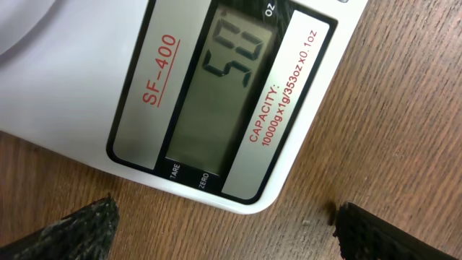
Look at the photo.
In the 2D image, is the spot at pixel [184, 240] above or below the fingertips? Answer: below
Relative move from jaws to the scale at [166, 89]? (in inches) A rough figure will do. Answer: left: 1 inch, up: 2 inches, forward: 0 inches
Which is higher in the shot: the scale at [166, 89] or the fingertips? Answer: the scale at [166, 89]
